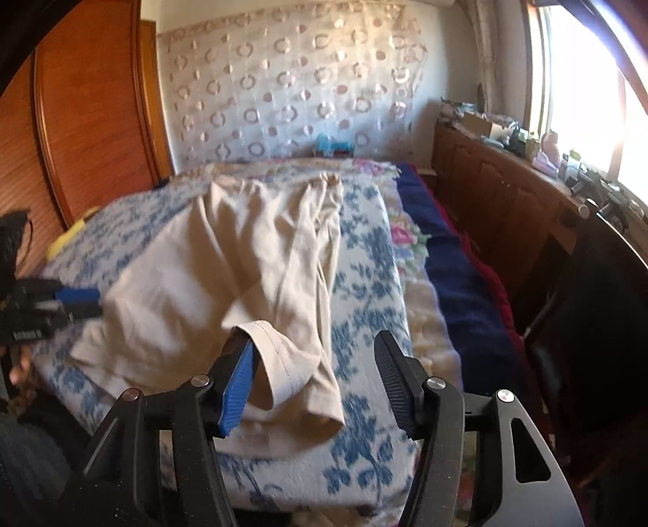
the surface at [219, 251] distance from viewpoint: 24.0 cm.
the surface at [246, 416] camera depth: 14.0 cm.
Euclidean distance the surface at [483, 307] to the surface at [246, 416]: 59.1 cm.
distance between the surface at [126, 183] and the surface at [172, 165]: 131.0 cm.
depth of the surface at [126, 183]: 98.1 cm.
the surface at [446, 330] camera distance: 48.4 cm.
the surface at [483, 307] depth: 51.3 cm.
